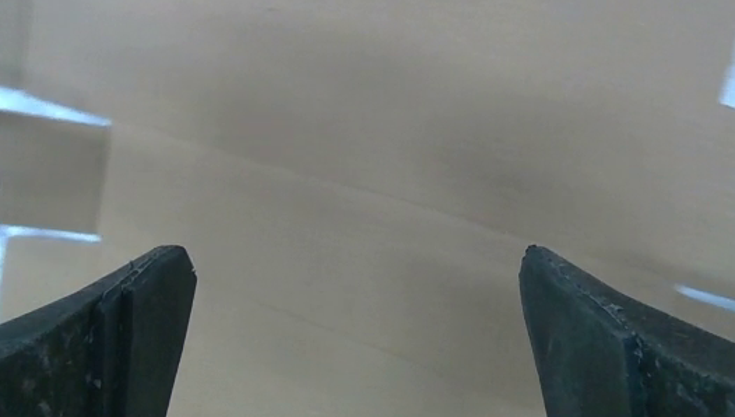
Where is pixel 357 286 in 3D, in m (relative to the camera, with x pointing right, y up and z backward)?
(-0.004, -0.031, -0.250)

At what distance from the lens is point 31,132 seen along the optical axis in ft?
1.039

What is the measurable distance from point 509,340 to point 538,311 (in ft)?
0.319

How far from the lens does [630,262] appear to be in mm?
208

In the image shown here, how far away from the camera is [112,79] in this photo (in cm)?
29.3

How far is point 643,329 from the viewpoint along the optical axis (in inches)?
3.56

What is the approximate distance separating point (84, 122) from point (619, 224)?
251mm

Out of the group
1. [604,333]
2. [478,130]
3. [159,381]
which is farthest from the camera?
[478,130]

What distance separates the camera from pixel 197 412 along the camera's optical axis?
0.288 metres

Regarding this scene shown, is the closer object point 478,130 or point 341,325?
point 478,130

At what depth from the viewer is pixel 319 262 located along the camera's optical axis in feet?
0.839

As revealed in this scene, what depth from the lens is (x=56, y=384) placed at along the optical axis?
0.292 feet

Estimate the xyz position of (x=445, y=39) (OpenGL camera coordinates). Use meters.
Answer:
(0.029, 0.064, -0.226)

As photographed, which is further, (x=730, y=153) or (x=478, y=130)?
(x=478, y=130)

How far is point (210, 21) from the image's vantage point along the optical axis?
0.267 m

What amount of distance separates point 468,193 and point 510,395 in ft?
0.252

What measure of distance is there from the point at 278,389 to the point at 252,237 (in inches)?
2.66

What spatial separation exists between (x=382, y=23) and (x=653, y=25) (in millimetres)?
98

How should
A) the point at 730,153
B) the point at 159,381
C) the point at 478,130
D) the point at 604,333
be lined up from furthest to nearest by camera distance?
the point at 478,130
the point at 730,153
the point at 159,381
the point at 604,333

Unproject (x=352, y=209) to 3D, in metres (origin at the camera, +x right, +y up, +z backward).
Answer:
(-0.006, 0.000, -0.248)

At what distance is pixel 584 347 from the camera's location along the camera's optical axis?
4.10 inches

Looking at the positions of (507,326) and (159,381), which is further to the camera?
(507,326)

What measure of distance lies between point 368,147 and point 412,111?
0.023 meters
